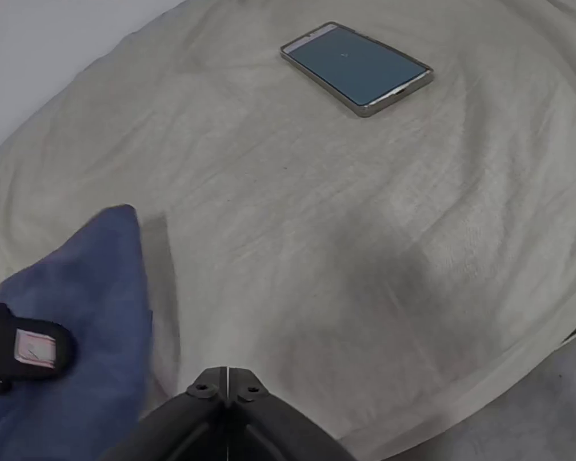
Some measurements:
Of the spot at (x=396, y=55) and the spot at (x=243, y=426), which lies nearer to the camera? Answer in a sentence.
The spot at (x=243, y=426) is in front.

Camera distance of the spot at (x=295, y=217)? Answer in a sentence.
The depth is 20.5 centimetres.

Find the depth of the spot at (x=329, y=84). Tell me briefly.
Close to 26.8 centimetres.

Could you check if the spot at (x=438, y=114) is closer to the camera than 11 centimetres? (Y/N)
N

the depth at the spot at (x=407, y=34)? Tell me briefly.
Estimated at 27.1 centimetres.

